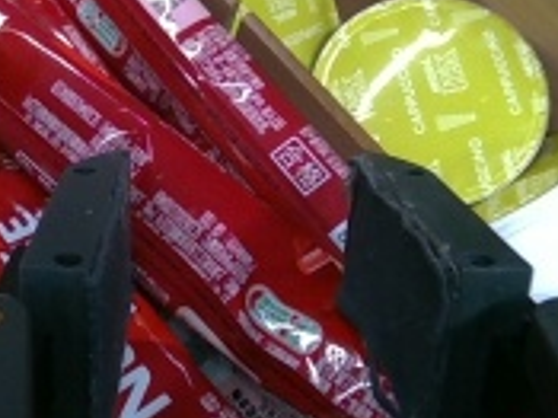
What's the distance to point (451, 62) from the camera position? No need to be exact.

Roughly 17 centimetres.

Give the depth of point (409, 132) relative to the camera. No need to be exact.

Roughly 17 centimetres.

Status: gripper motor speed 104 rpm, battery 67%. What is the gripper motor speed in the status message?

104 rpm

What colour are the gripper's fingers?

The gripper's fingers are black.

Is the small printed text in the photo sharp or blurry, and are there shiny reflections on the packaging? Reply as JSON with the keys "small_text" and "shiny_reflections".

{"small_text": "blurry", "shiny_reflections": true}

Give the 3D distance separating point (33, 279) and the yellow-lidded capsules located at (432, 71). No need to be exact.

Roughly 12 centimetres.

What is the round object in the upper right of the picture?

It is a capsule with a shiny yellow-green lid that has white cappuccino lettering on it.

